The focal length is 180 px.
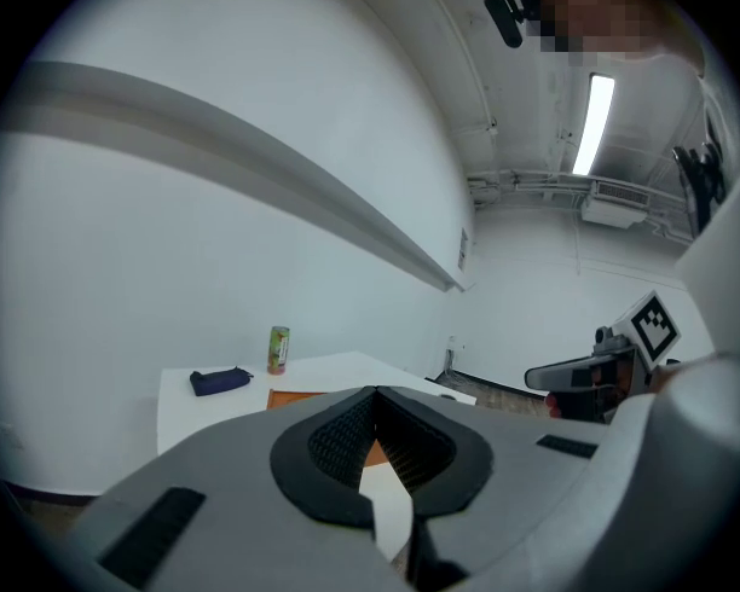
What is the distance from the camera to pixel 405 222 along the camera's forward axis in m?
1.047

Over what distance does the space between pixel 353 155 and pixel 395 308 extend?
3.390ft

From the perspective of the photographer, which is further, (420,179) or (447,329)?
(447,329)

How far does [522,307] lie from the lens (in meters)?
2.179

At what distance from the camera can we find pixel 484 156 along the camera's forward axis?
169.0 centimetres

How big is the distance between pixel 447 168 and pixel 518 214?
1.798m

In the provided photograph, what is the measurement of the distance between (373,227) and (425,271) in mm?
871

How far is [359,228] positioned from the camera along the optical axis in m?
0.975

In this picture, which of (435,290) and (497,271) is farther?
(497,271)

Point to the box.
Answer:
(292, 399)

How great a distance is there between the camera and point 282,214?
2.081 ft

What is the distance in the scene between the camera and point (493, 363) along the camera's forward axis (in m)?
2.301

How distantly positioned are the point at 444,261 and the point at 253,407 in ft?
5.832

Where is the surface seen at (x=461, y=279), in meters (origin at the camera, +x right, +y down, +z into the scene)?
(1.258, -0.228, 2.349)

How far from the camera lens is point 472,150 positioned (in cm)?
167.2

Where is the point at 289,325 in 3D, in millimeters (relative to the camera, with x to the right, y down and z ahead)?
(-334, 123, 719)

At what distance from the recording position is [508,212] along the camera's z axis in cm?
242.7
